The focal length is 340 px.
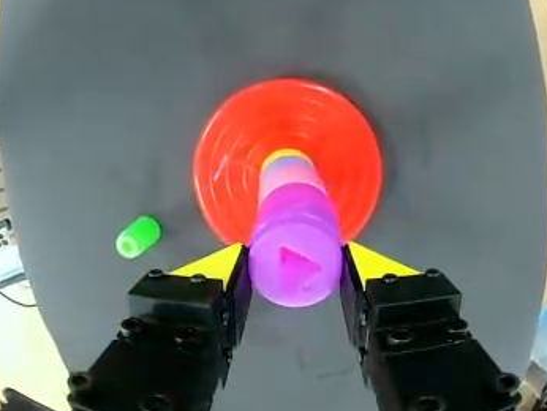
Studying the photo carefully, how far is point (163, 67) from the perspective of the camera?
0.290 meters

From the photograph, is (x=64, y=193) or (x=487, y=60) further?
(x=64, y=193)

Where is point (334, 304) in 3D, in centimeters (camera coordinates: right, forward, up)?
(6.1, 34.0, -10.6)

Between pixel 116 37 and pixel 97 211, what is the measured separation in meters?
0.182

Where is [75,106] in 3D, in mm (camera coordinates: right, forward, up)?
(-215, 301, 91)

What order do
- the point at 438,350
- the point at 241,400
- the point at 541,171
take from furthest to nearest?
the point at 241,400, the point at 541,171, the point at 438,350

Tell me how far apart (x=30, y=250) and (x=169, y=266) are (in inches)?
7.91

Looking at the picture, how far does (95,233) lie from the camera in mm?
332

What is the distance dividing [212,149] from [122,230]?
0.139 m

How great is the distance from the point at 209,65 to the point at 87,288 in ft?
0.958

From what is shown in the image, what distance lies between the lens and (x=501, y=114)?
288 mm

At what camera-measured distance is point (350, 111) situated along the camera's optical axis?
275 millimetres

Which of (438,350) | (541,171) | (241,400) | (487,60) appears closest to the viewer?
(438,350)

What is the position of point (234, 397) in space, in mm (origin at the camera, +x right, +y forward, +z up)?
(-54, 375, -249)

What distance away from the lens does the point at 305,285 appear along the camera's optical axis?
0.308 ft

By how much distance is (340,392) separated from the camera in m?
0.370

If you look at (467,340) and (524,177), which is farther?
(524,177)

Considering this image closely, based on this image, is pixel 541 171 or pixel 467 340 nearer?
pixel 467 340

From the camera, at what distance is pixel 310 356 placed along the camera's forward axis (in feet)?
1.170

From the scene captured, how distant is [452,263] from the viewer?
328mm

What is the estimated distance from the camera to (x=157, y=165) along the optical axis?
0.312 metres

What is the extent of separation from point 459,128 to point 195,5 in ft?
0.960

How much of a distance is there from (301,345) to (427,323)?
0.996ft
